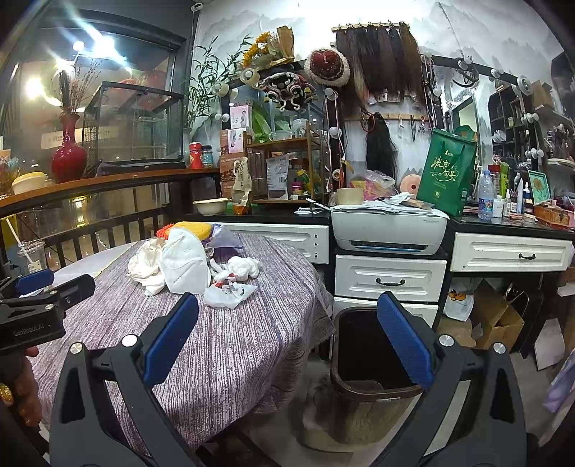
Input: Please tell me whether point (143, 92) or point (187, 189) is farther from the camera.
Output: point (187, 189)
Input: I need to know: is point (264, 328) over 10 centimetres from the camera?
Output: yes
Input: Which is closer to the camera if you compare point (374, 115) and point (229, 344)?
Output: point (229, 344)
